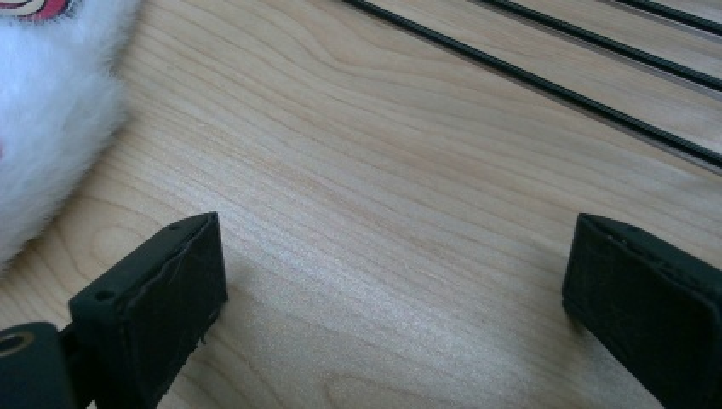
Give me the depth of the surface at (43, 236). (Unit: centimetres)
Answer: 10.8 centimetres
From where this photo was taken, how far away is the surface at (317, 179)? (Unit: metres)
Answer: 0.115 metres
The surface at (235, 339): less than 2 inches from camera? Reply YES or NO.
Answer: NO
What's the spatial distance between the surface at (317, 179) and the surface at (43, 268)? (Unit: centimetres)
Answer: 8.1 centimetres
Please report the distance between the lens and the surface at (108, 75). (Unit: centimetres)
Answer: 13.5 centimetres
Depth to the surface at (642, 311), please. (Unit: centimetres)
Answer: 6.6 centimetres
